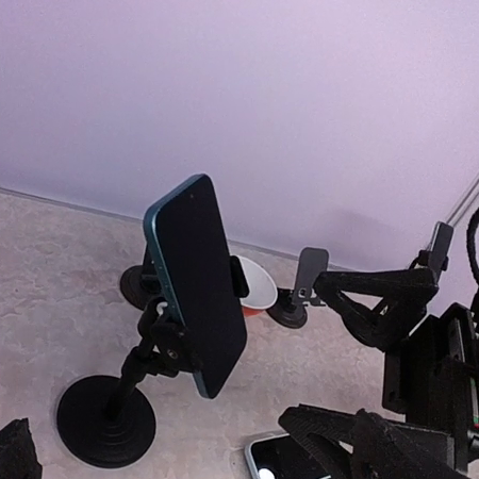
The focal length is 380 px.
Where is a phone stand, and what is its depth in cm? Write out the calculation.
Location: (288, 311)
Edge pixels: (283, 324), (328, 253)
Span in the image = √((328 − 283)² + (324 − 253)²) = 84 px
True span ≈ 14.5 cm
Distance = focal length × true span / span in the image = 380 × 14.5 / 84 = 65.6 cm
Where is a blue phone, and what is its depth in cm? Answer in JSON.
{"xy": [182, 224], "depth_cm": 21.1}
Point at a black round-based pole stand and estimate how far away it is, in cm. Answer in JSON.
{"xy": [106, 442], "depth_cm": 35.7}
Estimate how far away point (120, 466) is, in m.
0.353
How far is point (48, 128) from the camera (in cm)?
58.1
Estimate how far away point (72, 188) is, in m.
0.667
